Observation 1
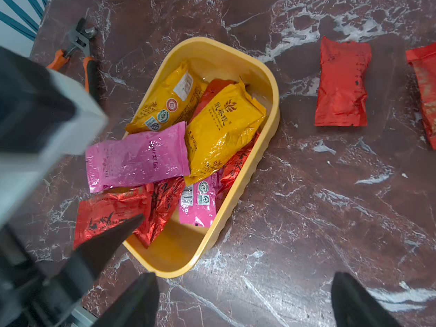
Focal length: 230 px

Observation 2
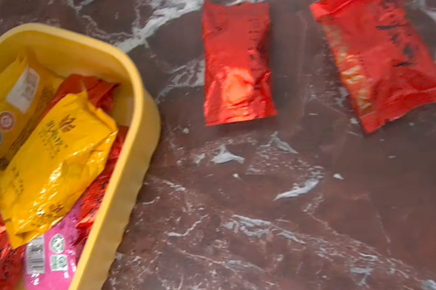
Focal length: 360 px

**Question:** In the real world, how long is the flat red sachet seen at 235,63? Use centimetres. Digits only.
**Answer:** 9.2

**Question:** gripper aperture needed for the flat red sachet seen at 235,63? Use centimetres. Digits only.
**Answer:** 4.7

